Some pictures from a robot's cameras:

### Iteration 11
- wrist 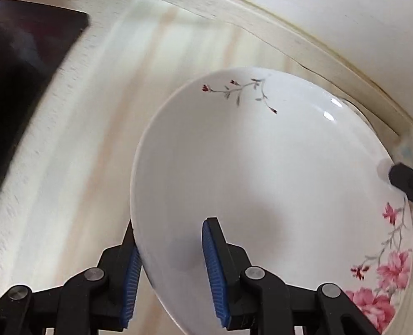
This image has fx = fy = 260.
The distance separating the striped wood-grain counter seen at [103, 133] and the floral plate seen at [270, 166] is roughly seventeen centimetres.
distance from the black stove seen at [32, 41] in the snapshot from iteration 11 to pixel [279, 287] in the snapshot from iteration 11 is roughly thirty-three centimetres
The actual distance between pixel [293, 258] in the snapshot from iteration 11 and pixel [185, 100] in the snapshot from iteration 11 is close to thirteen centimetres.

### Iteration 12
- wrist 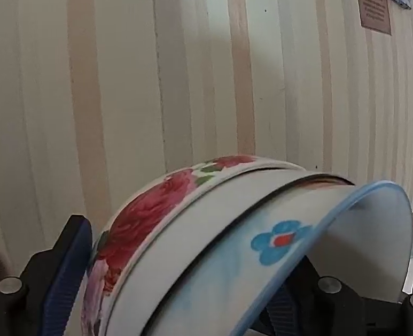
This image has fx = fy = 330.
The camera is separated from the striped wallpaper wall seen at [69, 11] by eleven centimetres.
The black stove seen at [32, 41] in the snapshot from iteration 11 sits twenty-three centimetres from the camera.
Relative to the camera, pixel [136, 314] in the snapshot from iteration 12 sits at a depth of seven centimetres.
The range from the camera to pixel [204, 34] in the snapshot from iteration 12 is fifteen centimetres.
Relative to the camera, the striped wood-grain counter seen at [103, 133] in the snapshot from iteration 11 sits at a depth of twenty-four centimetres.
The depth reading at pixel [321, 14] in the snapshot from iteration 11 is twenty-nine centimetres.
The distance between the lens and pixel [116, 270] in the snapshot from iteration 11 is eight centimetres.
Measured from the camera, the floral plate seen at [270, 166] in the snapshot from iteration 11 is eighteen centimetres away.
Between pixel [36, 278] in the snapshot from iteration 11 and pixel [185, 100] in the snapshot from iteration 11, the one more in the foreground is pixel [185, 100] in the snapshot from iteration 11.
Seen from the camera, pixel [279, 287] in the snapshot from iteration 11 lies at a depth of seven centimetres.
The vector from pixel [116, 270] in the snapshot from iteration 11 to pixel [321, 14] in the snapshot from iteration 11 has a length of thirty-eight centimetres.
